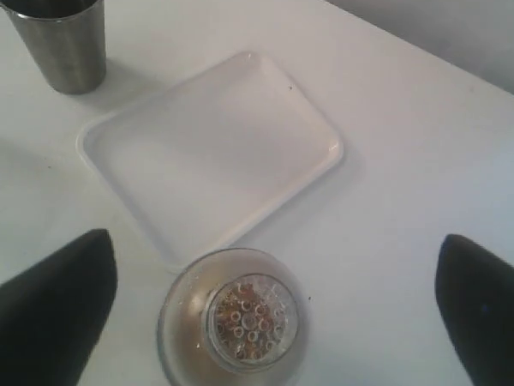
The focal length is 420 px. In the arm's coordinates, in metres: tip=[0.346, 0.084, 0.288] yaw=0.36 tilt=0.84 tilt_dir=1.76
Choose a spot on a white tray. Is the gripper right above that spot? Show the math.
White tray: at (200, 160)
Where the gripper would land: (202, 346)
Error right in the image ~ -0.019 m
Error up in the image ~ 0.178 m
Image right, in the arm's axes = (cos(yaw), sin(yaw)) = (cos(0.36), sin(0.36)) = (0.936, 0.352)
Image up, in the arm's axes = (-sin(yaw), cos(yaw)) = (-0.352, 0.936)
Move = error right * image right + error up * image up = -0.019 * (0.936, 0.352) + 0.178 * (-0.352, 0.936) = (-0.080, 0.160) m
Goal = tip + move = (0.346, 0.084) + (-0.080, 0.160) = (0.266, 0.244) m
Length of the move = sqrt((-0.080)**2 + 0.160**2) = 0.179 m
Lined up (within 0.02 m)? 0.179 >= 0.02, so no
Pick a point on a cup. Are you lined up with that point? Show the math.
Cup: at (56, 10)
Where the gripper would land: (202, 346)
Error right in the image ~ -0.170 m
Error up in the image ~ 0.289 m
Image right, in the arm's axes = (cos(yaw), sin(yaw)) = (cos(0.36), sin(0.36)) = (0.936, 0.352)
Image up, in the arm's axes = (-sin(yaw), cos(yaw)) = (-0.352, 0.936)
Move = error right * image right + error up * image up = -0.170 * (0.936, 0.352) + 0.289 * (-0.352, 0.936) = (-0.261, 0.211) m
Goal = tip + move = (0.346, 0.084) + (-0.261, 0.211) = (0.085, 0.295) m
Length of the move = sqrt((-0.261)**2 + 0.211**2) = 0.336 m
Lined up (within 0.02 m)? 0.336 >= 0.02, so no
